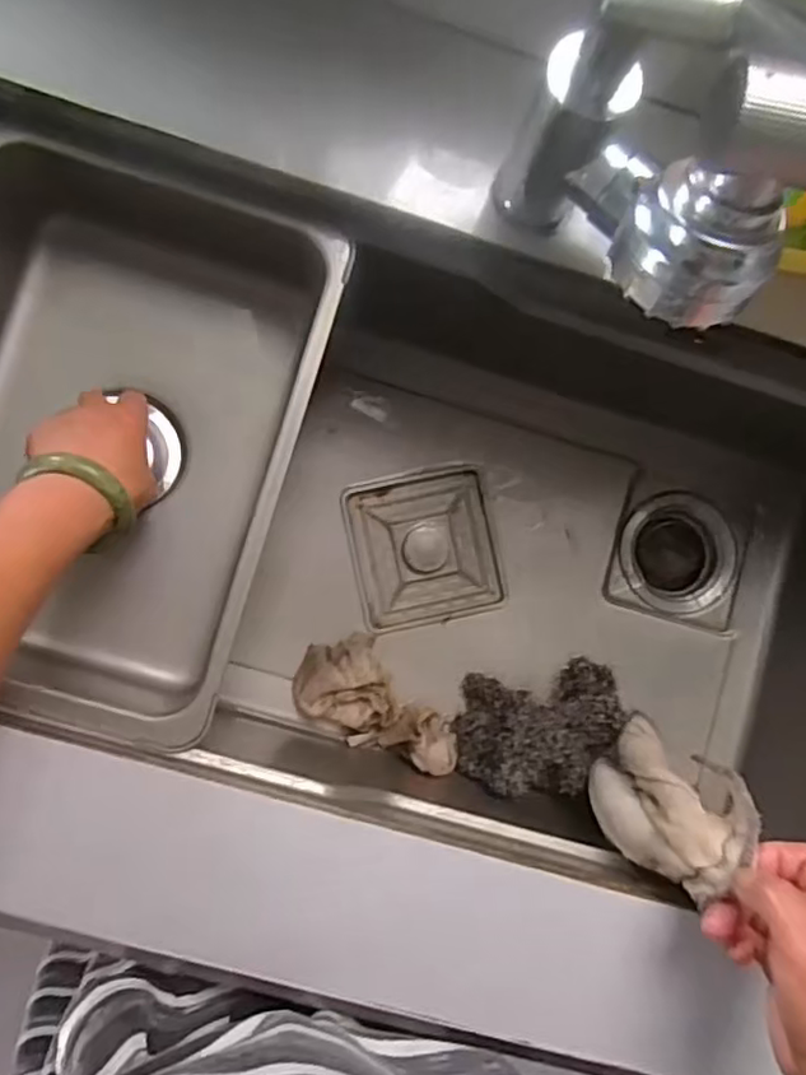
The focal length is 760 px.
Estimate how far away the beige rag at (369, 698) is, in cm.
61.1
